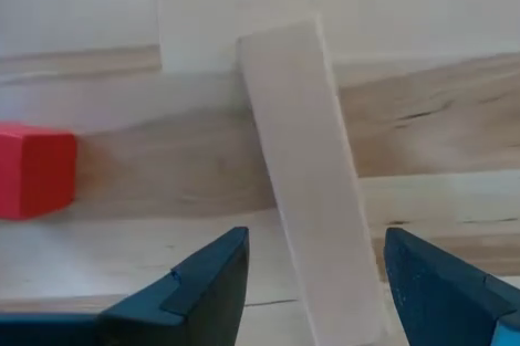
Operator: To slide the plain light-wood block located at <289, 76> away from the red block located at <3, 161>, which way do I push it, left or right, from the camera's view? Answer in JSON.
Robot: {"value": "right"}
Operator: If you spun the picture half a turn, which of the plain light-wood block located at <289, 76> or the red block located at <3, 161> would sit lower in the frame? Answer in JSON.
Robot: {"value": "the plain light-wood block"}
